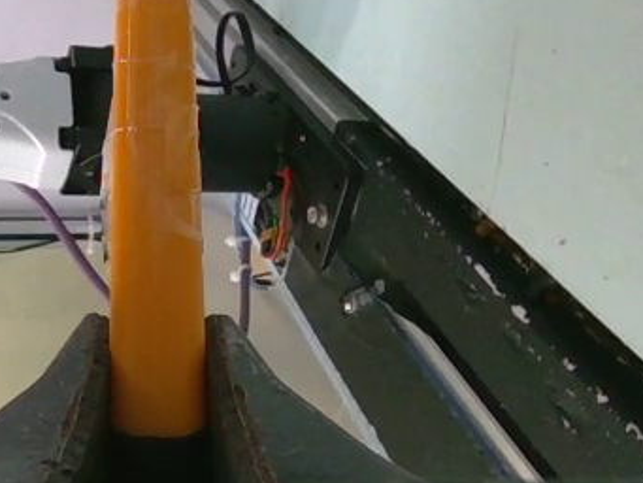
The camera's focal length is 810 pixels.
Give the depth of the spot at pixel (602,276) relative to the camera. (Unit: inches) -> 12.2 inches.
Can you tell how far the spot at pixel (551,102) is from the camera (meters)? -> 0.330 meters.
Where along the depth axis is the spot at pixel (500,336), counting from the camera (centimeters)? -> 35.4 centimeters.
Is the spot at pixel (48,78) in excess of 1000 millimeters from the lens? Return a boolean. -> False
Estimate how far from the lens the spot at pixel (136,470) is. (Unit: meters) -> 0.109 meters.
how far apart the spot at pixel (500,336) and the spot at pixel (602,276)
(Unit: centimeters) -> 5.8 centimeters.
